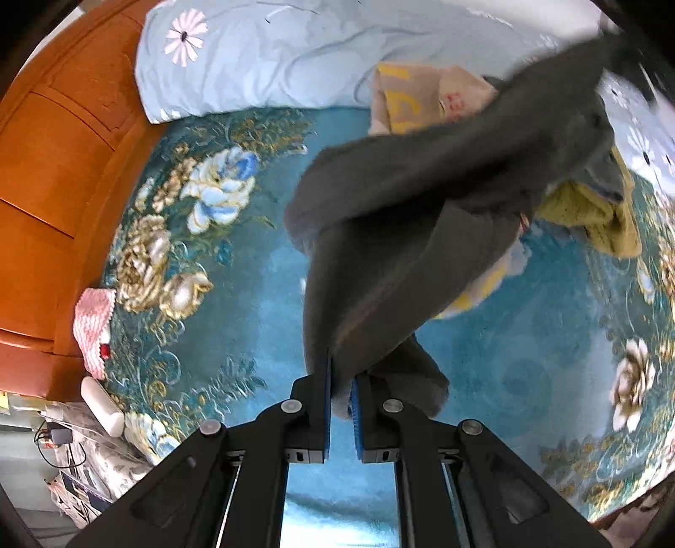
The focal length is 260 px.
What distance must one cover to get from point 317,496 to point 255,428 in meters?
0.317

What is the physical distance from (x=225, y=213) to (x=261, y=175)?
3.71 inches

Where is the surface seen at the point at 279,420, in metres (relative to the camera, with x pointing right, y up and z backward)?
(-0.018, -0.040, -0.071)

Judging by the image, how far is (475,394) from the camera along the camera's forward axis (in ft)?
0.888

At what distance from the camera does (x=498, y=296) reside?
294 mm

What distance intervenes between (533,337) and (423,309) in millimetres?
274

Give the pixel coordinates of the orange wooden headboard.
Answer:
(51, 160)

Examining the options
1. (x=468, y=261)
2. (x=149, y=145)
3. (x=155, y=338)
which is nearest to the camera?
(x=468, y=261)

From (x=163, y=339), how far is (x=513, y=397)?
21.92 inches

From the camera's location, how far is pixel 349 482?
26.8 centimetres

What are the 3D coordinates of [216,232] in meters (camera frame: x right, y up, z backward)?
(-0.215, 0.098, -0.416)

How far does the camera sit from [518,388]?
257 mm

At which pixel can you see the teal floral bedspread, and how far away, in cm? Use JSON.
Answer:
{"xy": [236, 286], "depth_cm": 38.1}

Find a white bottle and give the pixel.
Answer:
[103, 406]

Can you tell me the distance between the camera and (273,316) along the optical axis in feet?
1.162

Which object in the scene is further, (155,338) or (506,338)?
(155,338)

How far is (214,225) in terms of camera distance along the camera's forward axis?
422 mm

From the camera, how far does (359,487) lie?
0.865 ft

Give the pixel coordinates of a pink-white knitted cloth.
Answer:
(93, 320)

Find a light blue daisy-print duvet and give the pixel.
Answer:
(295, 59)

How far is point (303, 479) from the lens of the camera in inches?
11.06

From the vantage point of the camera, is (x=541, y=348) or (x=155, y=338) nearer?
(x=541, y=348)

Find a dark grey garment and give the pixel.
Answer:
[422, 218]
